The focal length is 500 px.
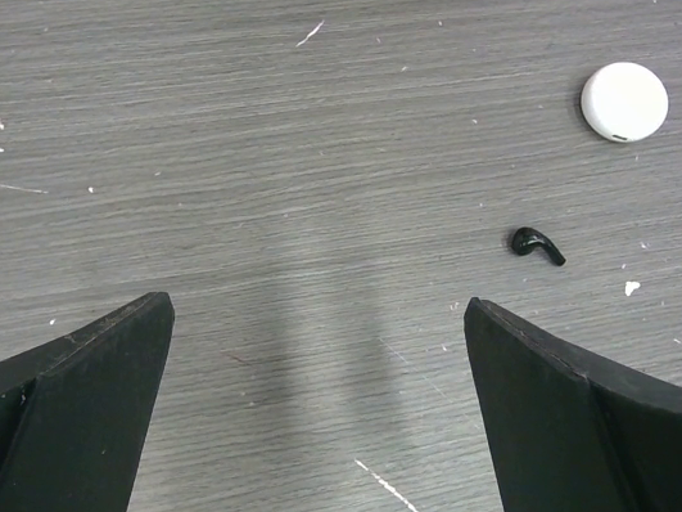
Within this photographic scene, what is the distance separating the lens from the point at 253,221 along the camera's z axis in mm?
275

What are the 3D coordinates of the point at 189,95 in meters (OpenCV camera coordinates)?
(-0.088, -0.093, 0.289)

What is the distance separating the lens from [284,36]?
1.001 ft

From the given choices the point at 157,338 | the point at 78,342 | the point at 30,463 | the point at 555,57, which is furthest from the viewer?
the point at 555,57

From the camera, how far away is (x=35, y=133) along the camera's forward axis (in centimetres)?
27.3

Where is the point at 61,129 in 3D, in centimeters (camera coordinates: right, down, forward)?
(-15.8, -7.1, 27.5)

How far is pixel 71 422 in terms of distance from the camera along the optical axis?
0.089 metres

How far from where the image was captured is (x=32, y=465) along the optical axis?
0.253 feet

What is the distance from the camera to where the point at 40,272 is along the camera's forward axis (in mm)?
256

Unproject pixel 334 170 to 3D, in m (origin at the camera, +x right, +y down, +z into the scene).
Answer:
(-0.004, -0.049, 0.288)

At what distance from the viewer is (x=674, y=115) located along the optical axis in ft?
1.057

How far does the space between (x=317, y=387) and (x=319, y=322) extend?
33 millimetres

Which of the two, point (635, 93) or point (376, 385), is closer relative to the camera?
point (376, 385)

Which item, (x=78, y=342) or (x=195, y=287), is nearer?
(x=78, y=342)

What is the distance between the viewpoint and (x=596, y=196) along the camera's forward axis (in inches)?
11.90

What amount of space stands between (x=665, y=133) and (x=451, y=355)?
200mm

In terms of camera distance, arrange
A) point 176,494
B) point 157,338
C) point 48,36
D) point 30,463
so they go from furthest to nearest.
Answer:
point 48,36 > point 176,494 > point 157,338 > point 30,463

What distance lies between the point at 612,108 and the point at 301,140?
7.25 inches

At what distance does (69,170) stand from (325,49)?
0.165 m

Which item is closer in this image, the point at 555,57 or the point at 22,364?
the point at 22,364

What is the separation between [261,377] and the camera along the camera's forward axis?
25.6cm

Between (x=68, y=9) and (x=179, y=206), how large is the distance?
5.68 inches

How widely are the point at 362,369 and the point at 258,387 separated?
2.13 inches
